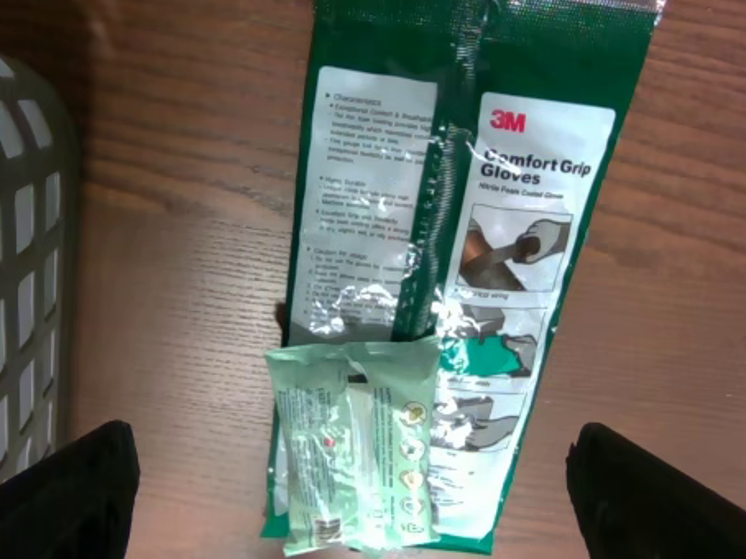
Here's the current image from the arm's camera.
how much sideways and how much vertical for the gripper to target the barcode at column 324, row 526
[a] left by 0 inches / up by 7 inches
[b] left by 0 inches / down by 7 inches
b
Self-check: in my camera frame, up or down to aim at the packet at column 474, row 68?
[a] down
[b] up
b
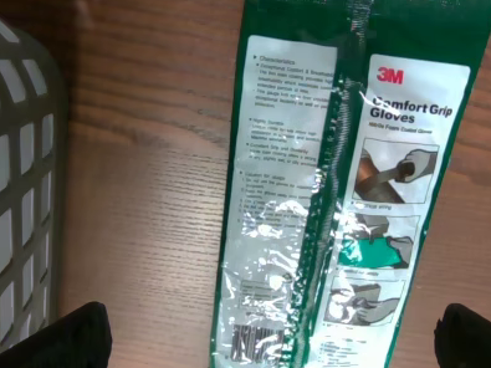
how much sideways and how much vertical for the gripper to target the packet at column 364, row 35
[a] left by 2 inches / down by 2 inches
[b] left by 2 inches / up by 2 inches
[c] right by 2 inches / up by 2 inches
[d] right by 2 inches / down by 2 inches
c
